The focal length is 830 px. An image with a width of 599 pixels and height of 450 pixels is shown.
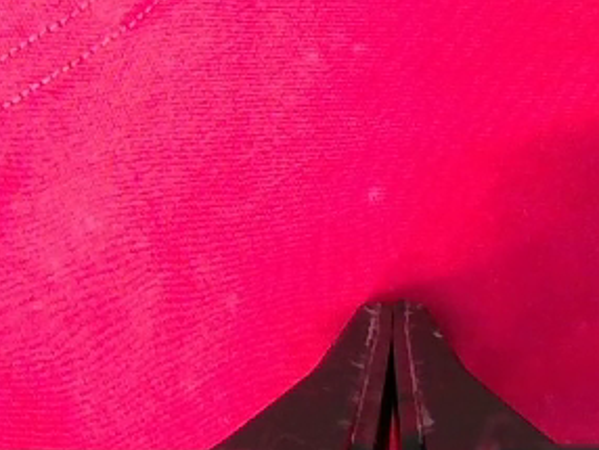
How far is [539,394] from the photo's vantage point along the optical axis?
14.4cm

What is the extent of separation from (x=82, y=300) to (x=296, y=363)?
0.040 meters

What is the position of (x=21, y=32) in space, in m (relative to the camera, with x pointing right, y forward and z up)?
(-0.046, 0.143, 0.032)

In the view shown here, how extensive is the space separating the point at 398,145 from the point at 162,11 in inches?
1.76

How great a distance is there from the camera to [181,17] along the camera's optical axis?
0.138m

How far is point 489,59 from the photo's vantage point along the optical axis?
0.429ft

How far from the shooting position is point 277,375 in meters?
0.150

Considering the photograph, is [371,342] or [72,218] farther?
[72,218]

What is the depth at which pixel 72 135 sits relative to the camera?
14.5 cm

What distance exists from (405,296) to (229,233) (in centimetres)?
3.2

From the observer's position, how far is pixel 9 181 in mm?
149

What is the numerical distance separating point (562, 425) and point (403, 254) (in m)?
0.043

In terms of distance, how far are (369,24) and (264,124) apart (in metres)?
0.024

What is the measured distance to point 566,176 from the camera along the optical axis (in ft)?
0.437

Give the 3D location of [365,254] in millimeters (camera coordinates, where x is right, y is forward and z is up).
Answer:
(12, 142, -5)

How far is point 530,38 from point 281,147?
4.5cm

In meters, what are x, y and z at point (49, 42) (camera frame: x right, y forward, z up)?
(-0.041, 0.142, 0.031)

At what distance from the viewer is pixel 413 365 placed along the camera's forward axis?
0.109m

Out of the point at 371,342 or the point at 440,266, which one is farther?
the point at 440,266

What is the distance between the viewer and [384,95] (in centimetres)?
13.5
